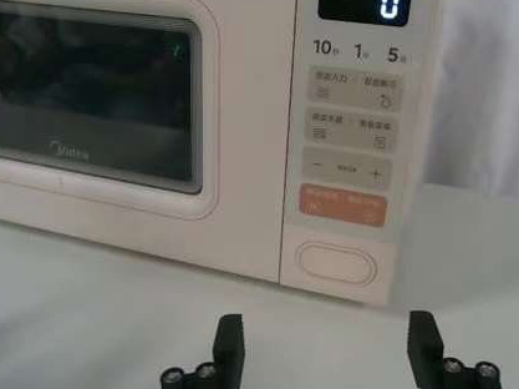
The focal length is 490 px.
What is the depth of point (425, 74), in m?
0.291
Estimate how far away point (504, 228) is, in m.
0.505
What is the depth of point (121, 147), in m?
0.370
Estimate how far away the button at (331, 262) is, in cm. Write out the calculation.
Physical size ~ 5.7 cm
Edges: (296, 255), (375, 271)
Size in the image = sqrt((375 - 296)**2 + (271 - 255)**2) = 81 px
Distance = focal length * physical size / size in the image = 490 * 5.7 / 81 = 34.5 cm
